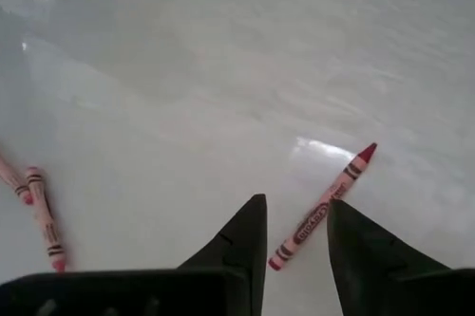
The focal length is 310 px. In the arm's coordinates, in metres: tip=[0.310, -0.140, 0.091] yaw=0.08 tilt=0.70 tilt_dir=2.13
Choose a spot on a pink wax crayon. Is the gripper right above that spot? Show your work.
Pink wax crayon: pixel (43, 215)
Going straight down, the gripper lands at: (329, 220)
Offset right in the picture ≈ -0.215 m
Offset up in the picture ≈ 0.005 m
Picture right, in the arm's axes = (cos(yaw), sin(yaw)) = (cos(0.08), sin(0.08)) = (0.997, 0.080)
Picture up, in the arm's axes = (-sin(yaw), cos(yaw)) = (-0.080, 0.997)
Move = offset right × picture right + offset up × picture up = -0.215 × (0.997, 0.080) + 0.005 × (-0.080, 0.997) = (-0.215, -0.012) m
New position = tip + move = (0.310, -0.140) + (-0.215, -0.012) = (0.095, -0.152) m
Distance to move = √((-0.215)² + (-0.012)²) = 0.215 m
Lined up (within 0.02 m)? 0.215 ≥ 0.02, so no
